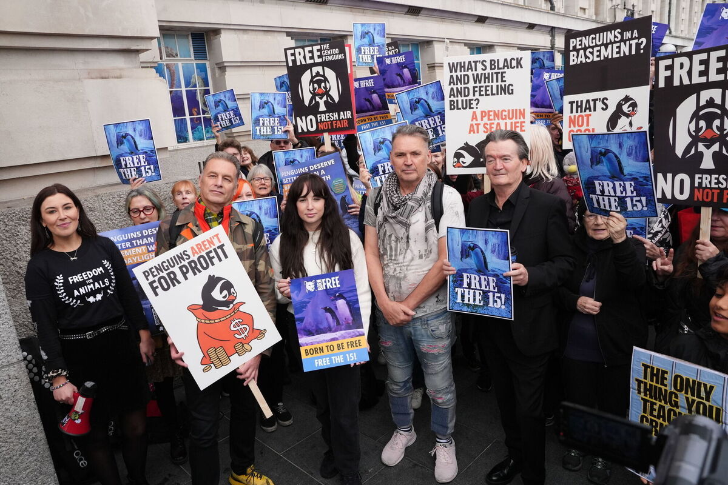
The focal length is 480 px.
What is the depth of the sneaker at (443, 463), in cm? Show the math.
Opposite edges: (441, 442), (447, 483)
Actual span parallel to the image plane ~ 21.7 cm
Span in the image = sqrt((447 - 441)**2 + (483 - 442)**2) = 41 px
Distance = focal length * actual span / span in the image = 480 * 21.7 / 41 = 254.0 cm
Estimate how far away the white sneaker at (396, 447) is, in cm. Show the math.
Opposite edges: (413, 427), (386, 465)
Actual span parallel to the image plane ~ 26.3 cm
Span in the image = sqrt((413 - 386)**2 + (465 - 427)**2) = 47 px
Distance = focal length * actual span / span in the image = 480 * 26.3 / 47 = 268.6 cm
